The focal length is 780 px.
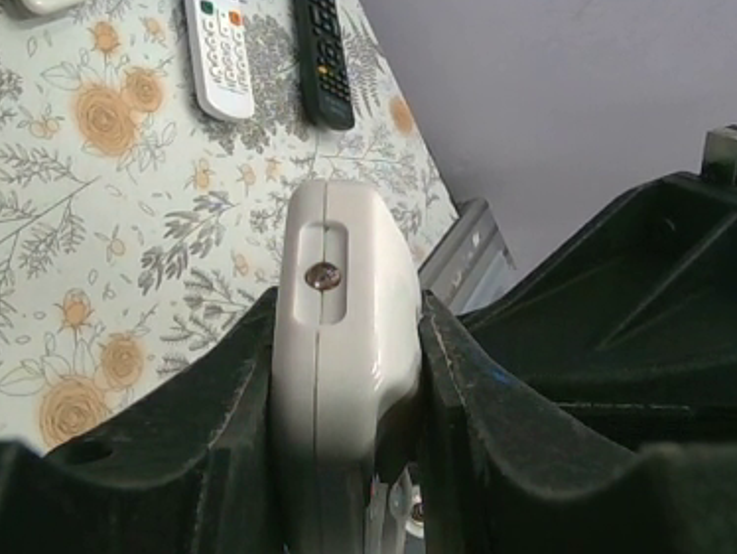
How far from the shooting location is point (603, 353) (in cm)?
15.1

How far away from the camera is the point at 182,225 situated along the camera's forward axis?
0.481m

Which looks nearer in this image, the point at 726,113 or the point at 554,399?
the point at 554,399

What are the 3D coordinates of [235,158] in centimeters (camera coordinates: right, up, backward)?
(-9.3, 8.3, -53.7)

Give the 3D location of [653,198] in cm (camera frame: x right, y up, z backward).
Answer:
(6.7, 1.9, -18.1)

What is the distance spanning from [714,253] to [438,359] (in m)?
0.090

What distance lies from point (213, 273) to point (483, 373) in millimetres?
410

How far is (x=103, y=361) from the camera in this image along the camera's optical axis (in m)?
0.413

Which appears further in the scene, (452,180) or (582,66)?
(452,180)

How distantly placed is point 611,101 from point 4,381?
59.6 centimetres

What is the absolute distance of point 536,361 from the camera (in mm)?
150

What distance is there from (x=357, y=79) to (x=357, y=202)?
0.610 metres

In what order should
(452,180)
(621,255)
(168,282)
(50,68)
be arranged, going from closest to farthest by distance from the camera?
(621,255), (50,68), (168,282), (452,180)

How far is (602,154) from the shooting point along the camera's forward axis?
77.1 centimetres

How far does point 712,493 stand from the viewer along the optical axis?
0.034 m

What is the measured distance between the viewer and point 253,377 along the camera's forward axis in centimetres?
10.0

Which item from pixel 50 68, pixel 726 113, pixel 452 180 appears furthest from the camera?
pixel 452 180

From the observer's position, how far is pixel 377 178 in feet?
2.270

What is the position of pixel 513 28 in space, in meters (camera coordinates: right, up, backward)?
(0.142, 0.244, -0.743)

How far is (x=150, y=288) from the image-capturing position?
1.479 feet

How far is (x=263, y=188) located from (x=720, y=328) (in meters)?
0.433

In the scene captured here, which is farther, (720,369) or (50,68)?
(50,68)

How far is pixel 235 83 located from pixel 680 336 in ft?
1.393
